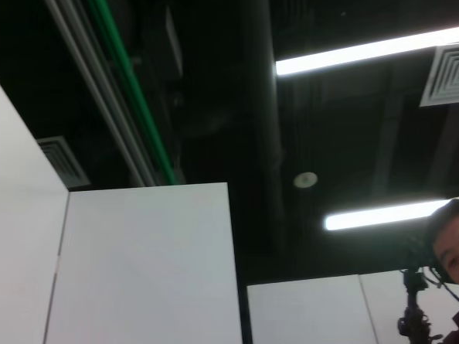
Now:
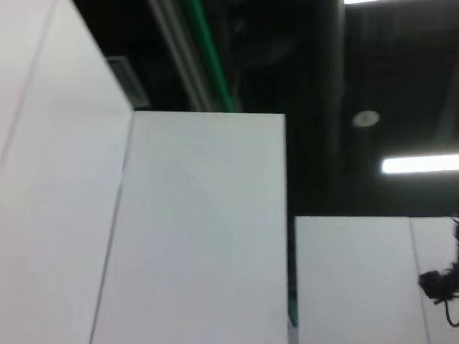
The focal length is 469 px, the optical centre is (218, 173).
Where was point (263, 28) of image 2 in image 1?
[199, 101]
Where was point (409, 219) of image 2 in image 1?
[359, 277]
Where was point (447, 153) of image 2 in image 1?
[386, 207]
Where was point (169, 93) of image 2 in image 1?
[110, 169]
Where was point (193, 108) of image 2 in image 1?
[135, 183]
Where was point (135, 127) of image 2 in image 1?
[70, 208]
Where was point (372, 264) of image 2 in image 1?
[331, 329]
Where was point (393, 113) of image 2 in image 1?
[331, 173]
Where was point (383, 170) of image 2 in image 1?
[327, 227]
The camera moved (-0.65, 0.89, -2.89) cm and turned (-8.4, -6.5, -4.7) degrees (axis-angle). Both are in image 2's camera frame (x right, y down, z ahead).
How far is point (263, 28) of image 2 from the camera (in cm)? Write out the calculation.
Same point in image 1: (199, 101)
Lens distortion: small
Corrected for the turn = (199, 101) rotated by (8.4, 6.5, 4.7) degrees = (262, 29)
Parallax in x = 262 - 263 = -1 px, too small to triangulate
Estimated depth ≈ 275.4 cm
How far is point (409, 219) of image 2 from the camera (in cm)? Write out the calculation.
Same point in image 1: (359, 277)
Lens distortion: small
Corrected for the turn = (359, 277) rotated by (8.4, 6.5, 4.7) degrees = (409, 223)
Parallax in y = 223 - 219 = 4 px, too small to triangulate
Estimated depth ≈ 151.1 cm
